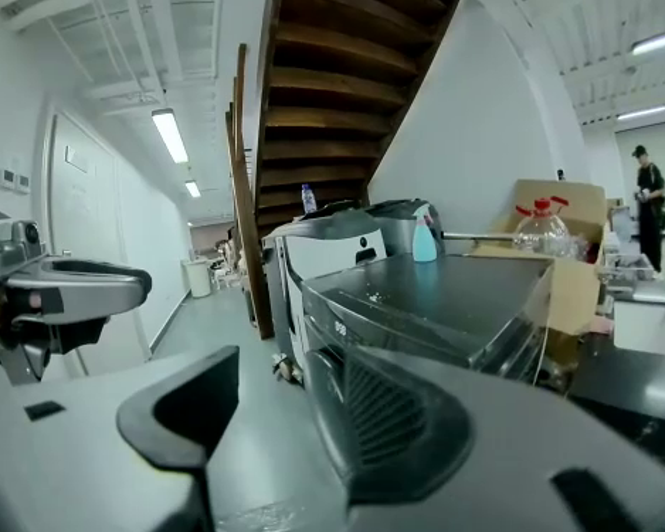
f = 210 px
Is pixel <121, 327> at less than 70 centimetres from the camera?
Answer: no
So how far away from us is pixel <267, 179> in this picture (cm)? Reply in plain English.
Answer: The camera is separated from pixel <267, 179> by 167.6 centimetres.
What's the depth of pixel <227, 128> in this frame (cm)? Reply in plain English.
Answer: Pixel <227, 128> lies at roughly 161.2 centimetres from the camera.
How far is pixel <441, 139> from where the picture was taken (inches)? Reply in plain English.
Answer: Pixel <441, 139> sits 57.1 inches from the camera.
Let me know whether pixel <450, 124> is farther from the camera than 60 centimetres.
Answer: yes
